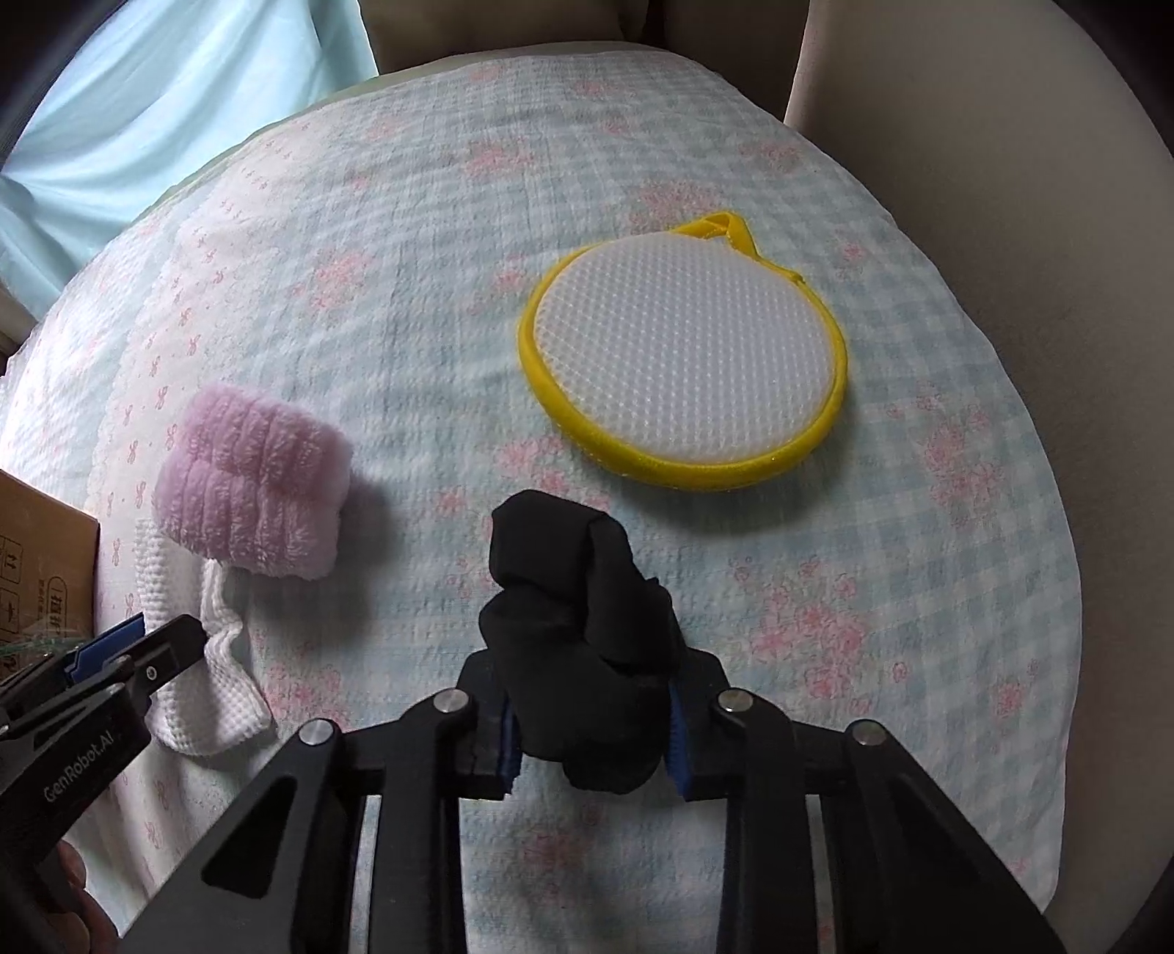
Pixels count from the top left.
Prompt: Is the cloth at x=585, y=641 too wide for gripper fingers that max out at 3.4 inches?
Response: No

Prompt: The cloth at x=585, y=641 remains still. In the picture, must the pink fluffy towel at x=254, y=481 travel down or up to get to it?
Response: Down

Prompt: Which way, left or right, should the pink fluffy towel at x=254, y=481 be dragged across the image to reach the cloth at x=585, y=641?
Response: Right

